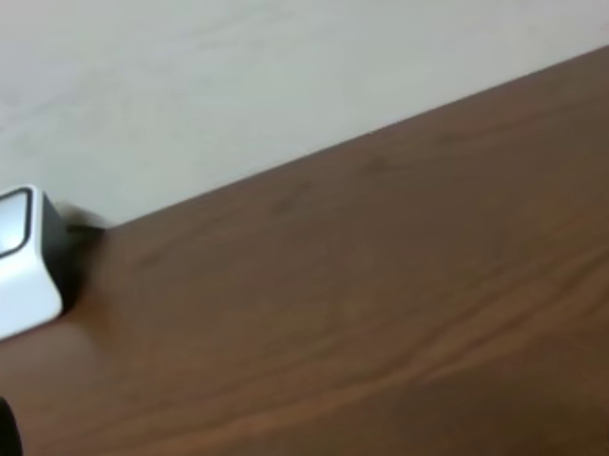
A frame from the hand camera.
How far back from the lens is the spot at (511, 84)?
a) 58.6 centimetres b) 87.4 centimetres
a)
I want to know how far the spot at (320, 453) is from the camera.
a) 29.6 centimetres b) 44.3 centimetres
a)
How much distance lies between the spot at (15, 396) and the spot at (428, 307), point to point?
a) 18.5 centimetres b) 30.0 centimetres
b)
Is it the spot at (428, 307) or the spot at (15, 396) that's closer to the camera?
a) the spot at (428, 307) b) the spot at (15, 396)
a)
